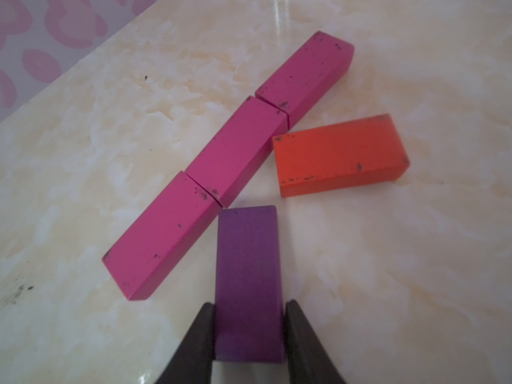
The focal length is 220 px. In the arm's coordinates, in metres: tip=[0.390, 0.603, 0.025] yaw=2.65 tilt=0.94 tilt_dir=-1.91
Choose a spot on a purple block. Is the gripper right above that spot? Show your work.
Purple block: pixel (247, 265)
Going straight down, the gripper lands at: (248, 314)
Gap right in the picture ≈ 0.002 m
Gap up in the picture ≈ 0.018 m
Picture right, in the arm's axes = (cos(yaw), sin(yaw)) = (cos(2.65), sin(2.65)) = (-0.882, 0.472)
Picture up, in the arm's axes = (-sin(yaw), cos(yaw)) = (-0.472, -0.882)
Move = gap right × picture right + gap up × picture up = 0.002 × (-0.882, 0.472) + 0.018 × (-0.472, -0.882) = (-0.010, -0.015) m
Goal = tip + move = (0.390, 0.603) + (-0.010, -0.015) = (0.380, 0.588) m
Distance to move = √((-0.010)² + (-0.015)²) = 0.018 m
Lined up (within 0.02 m)? 0.018 < 0.02, so yes
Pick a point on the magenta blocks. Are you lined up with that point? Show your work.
Magenta blocks: pixel (227, 158)
Going straight down, the gripper lands at: (248, 314)
Gap right in the picture ≈ -0.010 m
Gap up in the picture ≈ 0.072 m
Picture right, in the arm's axes = (cos(yaw), sin(yaw)) = (cos(2.65), sin(2.65)) = (-0.882, 0.472)
Picture up, in the arm's axes = (-sin(yaw), cos(yaw)) = (-0.472, -0.882)
Move = gap right × picture right + gap up × picture up = -0.010 × (-0.882, 0.472) + 0.072 × (-0.472, -0.882) = (-0.025, -0.068) m
Goal = tip + move = (0.390, 0.603) + (-0.025, -0.068) = (0.365, 0.535) m
Distance to move = √((-0.025)² + (-0.068)²) = 0.072 m
Lined up (within 0.02 m)? 0.072 ≥ 0.02, so no
